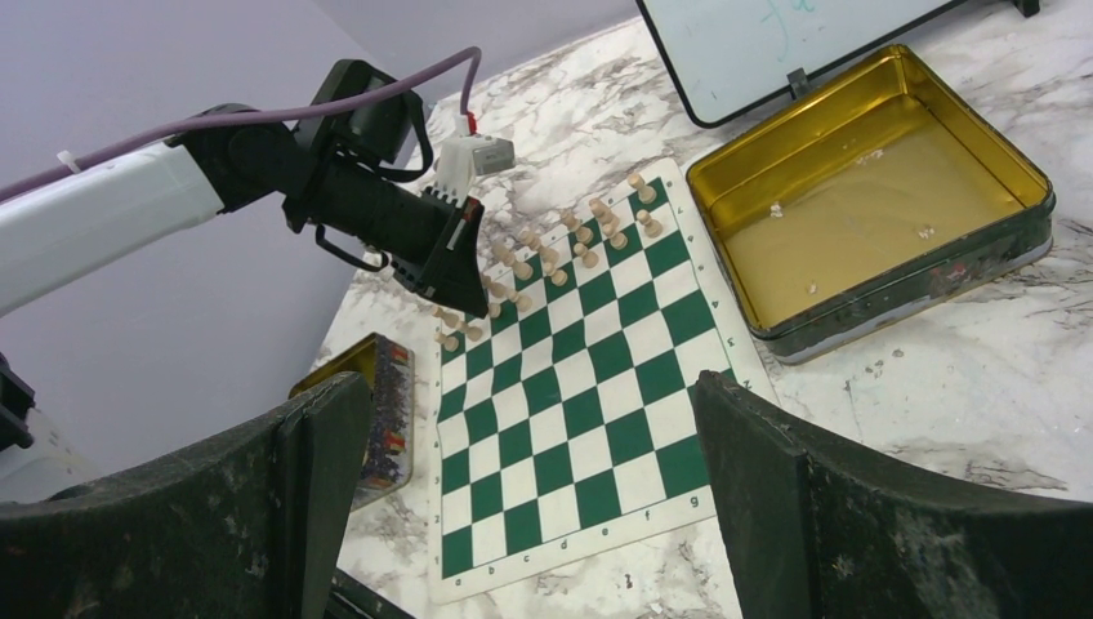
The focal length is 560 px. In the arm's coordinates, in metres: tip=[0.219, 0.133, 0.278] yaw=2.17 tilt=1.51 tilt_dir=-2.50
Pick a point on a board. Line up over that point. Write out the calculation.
Board: at (567, 454)
Spot straight below the gripper: (814, 561)
Gap right in the image ≈ -0.169 m
Gap up in the image ≈ 0.103 m
Image right, in the arm's axes = (cos(yaw), sin(yaw)) = (cos(2.17), sin(2.17)) = (-0.564, 0.826)
Image up, in the arm's axes = (-sin(yaw), cos(yaw)) = (-0.826, -0.564)
Move = gap right · image right + gap up · image up = -0.169 · (-0.564, 0.826) + 0.103 · (-0.826, -0.564) = (0.010, -0.198) m
Goal = tip + move = (0.219, 0.133) + (0.010, -0.198) = (0.229, -0.065) m
Distance to move = √(0.010² + (-0.198)²) = 0.198 m
Lined up before moving (within 0.02 m)? 0.198 ≥ 0.02, so no
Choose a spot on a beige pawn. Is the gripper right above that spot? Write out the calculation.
Beige pawn: at (647, 194)
Spot straight below the gripper: (814, 561)
Gap right in the image ≈ -0.060 m
Gap up in the image ≈ 0.332 m
Image right, in the arm's axes = (cos(yaw), sin(yaw)) = (cos(2.17), sin(2.17)) = (-0.564, 0.826)
Image up, in the arm's axes = (-sin(yaw), cos(yaw)) = (-0.826, -0.564)
Move = gap right · image right + gap up · image up = -0.060 · (-0.564, 0.826) + 0.332 · (-0.826, -0.564) = (-0.240, -0.237) m
Goal = tip + move = (0.219, 0.133) + (-0.240, -0.237) = (-0.021, -0.104) m
Distance to move = √((-0.240)² + (-0.237)²) = 0.337 m
Lined up (within 0.02 m)? 0.337 ≥ 0.02, so no
